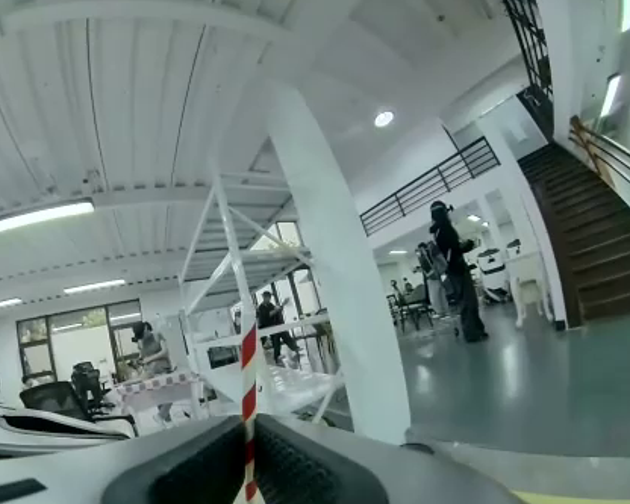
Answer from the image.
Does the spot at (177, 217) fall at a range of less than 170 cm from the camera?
no

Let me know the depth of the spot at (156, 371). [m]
I'd say 1.997 m.

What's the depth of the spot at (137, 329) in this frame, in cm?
Its depth is about 216.1 cm.

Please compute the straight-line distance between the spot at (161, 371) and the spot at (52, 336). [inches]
About 158.6 in.

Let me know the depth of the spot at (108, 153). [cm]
It's about 153.2 cm away.

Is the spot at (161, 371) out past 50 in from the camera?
yes

